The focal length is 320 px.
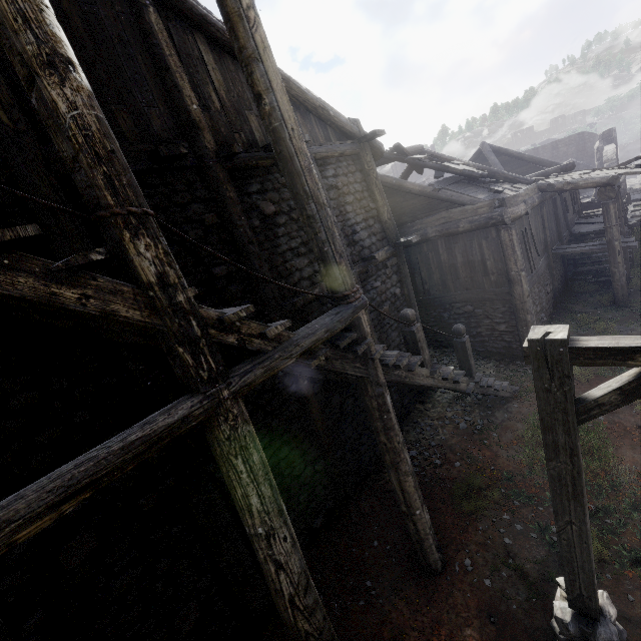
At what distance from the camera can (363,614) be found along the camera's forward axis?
17.6 feet

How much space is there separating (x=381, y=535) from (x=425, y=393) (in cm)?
487

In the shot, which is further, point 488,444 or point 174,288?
point 488,444

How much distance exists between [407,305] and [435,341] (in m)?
3.88

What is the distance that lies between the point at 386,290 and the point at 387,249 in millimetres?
1176

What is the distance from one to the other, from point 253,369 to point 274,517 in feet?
5.06

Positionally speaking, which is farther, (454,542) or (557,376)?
(454,542)

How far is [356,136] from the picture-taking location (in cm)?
839

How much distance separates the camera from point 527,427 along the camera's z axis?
7.98 meters

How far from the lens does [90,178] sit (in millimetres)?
2465

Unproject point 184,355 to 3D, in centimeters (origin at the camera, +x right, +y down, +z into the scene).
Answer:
(-121, 31, 285)

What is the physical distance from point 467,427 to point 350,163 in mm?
7711

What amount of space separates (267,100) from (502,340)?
10.6 metres

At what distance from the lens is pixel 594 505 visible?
6.07 m

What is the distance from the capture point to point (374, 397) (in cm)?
481

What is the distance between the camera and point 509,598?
5.10 m

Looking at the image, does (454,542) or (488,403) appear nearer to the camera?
(454,542)

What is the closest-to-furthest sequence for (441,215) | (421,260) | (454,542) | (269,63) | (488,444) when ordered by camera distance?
(269,63) < (454,542) < (488,444) < (441,215) < (421,260)

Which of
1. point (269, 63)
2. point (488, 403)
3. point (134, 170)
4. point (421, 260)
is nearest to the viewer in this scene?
point (269, 63)

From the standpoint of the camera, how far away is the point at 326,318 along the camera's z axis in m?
4.15

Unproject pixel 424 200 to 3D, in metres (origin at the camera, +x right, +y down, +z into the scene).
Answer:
(3.73, -4.31, 11.54)

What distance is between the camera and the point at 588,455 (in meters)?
7.09

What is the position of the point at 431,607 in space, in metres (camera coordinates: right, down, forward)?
(1.82, 4.71, 5.26)
